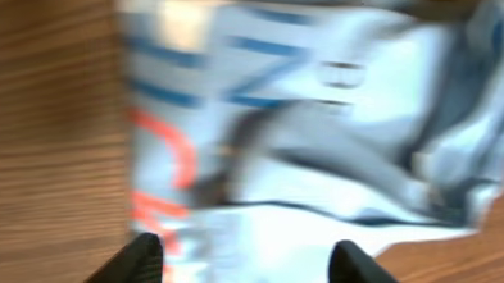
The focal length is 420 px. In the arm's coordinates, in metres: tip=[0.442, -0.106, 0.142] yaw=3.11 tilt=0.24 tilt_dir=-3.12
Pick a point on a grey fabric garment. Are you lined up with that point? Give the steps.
Grey fabric garment: at (337, 104)
Where the gripper would land: (187, 72)
Gap right in the image ~ 0.077 m
Gap up in the image ~ -0.022 m
Image right, in the arm's axes = (cos(yaw), sin(yaw)) = (cos(3.11), sin(3.11)) = (-1.000, 0.032)
Image up, in the arm's axes = (-sin(yaw), cos(yaw)) = (-0.032, -1.000)
Move = gap right * image right + gap up * image up = 0.077 * (-1.000, 0.032) + (-0.022) * (-0.032, -1.000) = (-0.076, 0.024) m
New position = tip + move = (0.442, -0.106) + (-0.076, 0.024) = (0.366, -0.082) m
Distance to move = sqrt((-0.076)**2 + 0.024**2) = 0.080 m
Lined up (within 0.02 m)? 0.080 >= 0.02, so no
